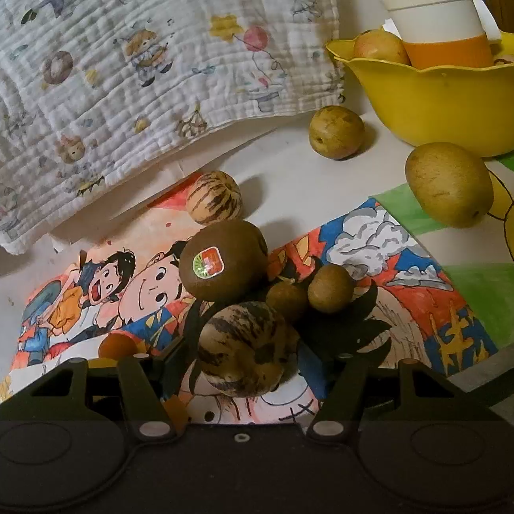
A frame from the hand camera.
How far is the brown-striped fruit at (246, 350) from me, looking through this camera?
13.8cm
Depth to the sticker at (206, 263), please.
18.7cm
How wide is the brown-striped fruit at (246, 350) from the gripper's point of view?
5.0cm
Depth to the yellow bowl, please.
13.8cm
the sticker at (206, 263) how wide
2.1cm
